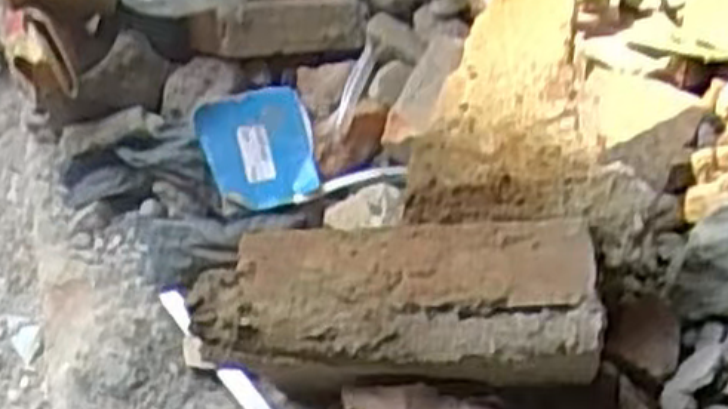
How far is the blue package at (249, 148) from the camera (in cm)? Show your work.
Opposite edges: (245, 92), (278, 209)
Physical span ≈ 8.8 cm
Apparent span = sqrt((278 - 245)^2 + (209 - 92)^2) = 122 px
Focal length ≈ 1110 px
Depth = focal length * physical span / apparent span = 1110 * 8.8 / 122 = 80.1 cm
